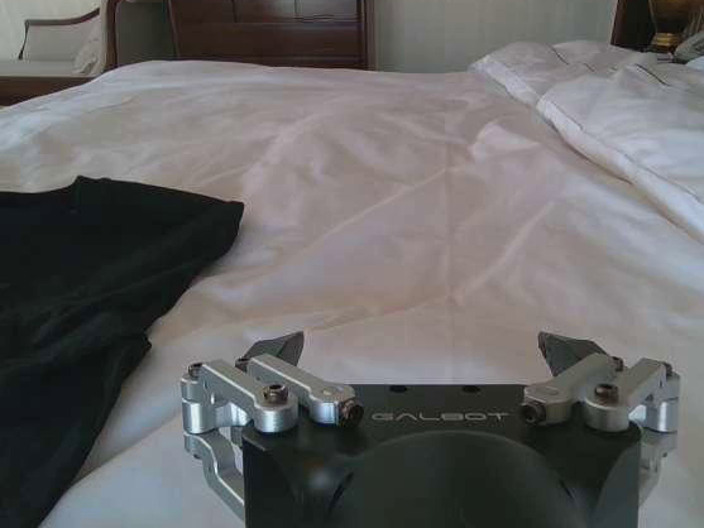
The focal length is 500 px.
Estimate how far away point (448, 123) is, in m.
0.82
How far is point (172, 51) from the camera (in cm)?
320.4
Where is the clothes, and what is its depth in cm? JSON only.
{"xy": [89, 264], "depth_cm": 44.1}
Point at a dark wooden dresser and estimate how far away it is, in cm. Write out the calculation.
Pixel: (268, 24)
Opposite edges: (169, 20), (371, 23)
Span in pixels = sqrt((371 - 169)**2 + (23 - 20)**2) = 202 px
True span ~ 116.5 cm
Distance = focal length * true span / span in pixels = 500 * 116.5 / 202 = 288.4 cm
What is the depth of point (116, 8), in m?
2.58
